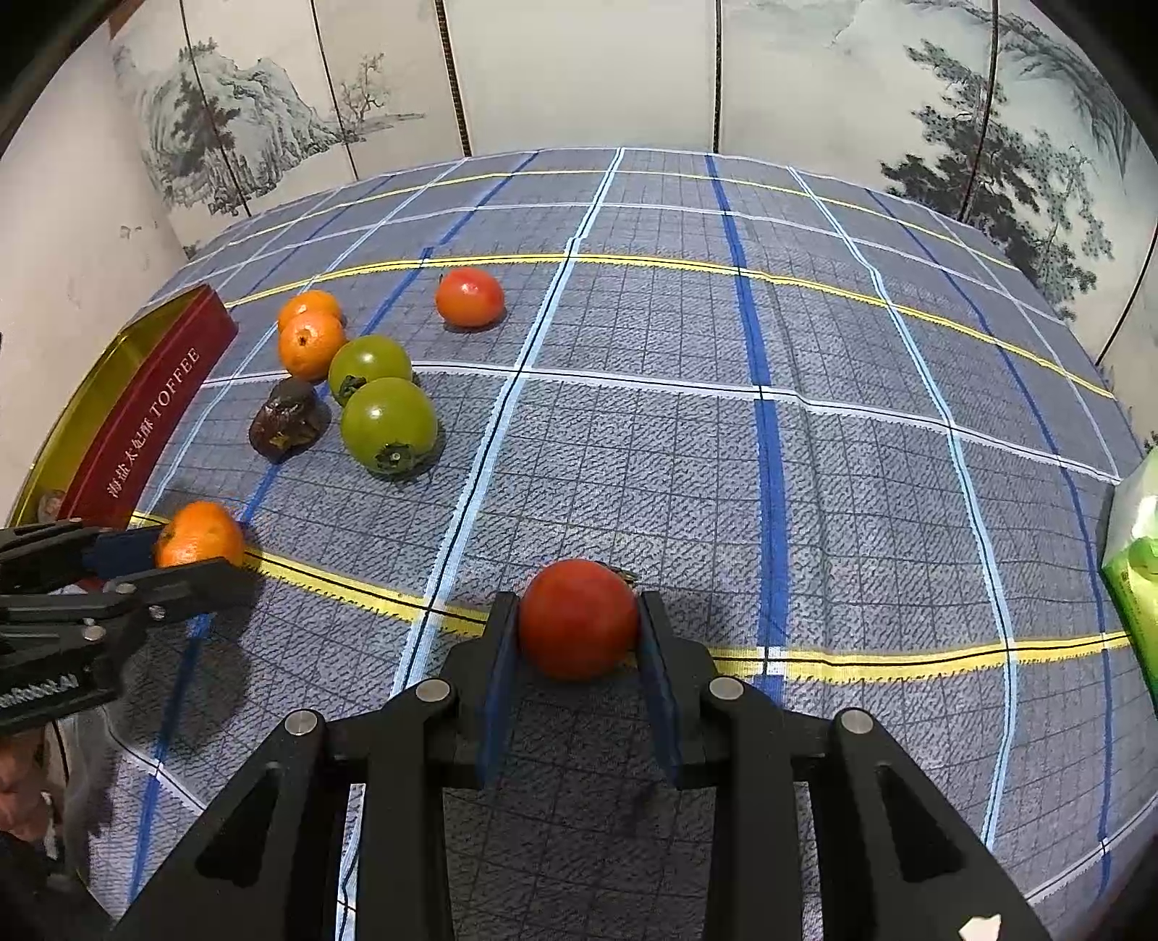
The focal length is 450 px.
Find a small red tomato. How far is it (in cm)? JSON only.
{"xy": [577, 619], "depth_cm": 10.2}
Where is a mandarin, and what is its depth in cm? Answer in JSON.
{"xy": [200, 534], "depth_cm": 11.9}
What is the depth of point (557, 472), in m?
0.158
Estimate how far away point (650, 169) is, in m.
0.366
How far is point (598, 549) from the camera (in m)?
0.141
